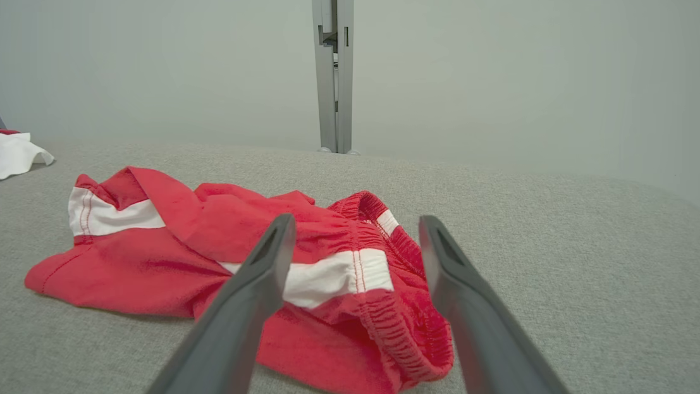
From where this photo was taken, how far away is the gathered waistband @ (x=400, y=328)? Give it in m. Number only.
0.146
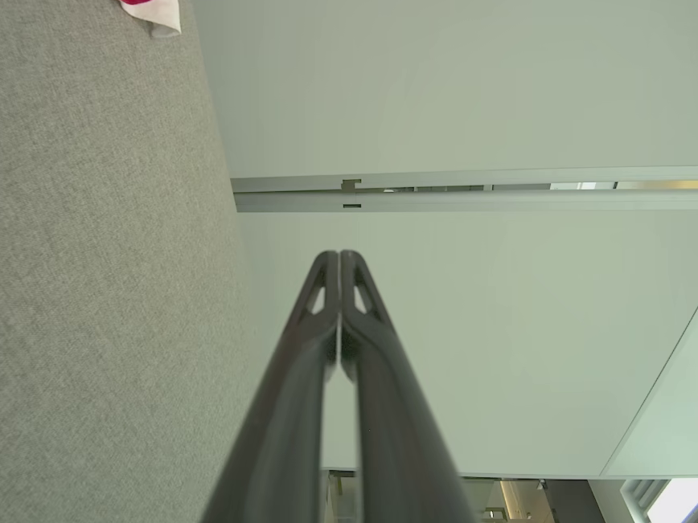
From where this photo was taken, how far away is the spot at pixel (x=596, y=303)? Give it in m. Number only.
0.843
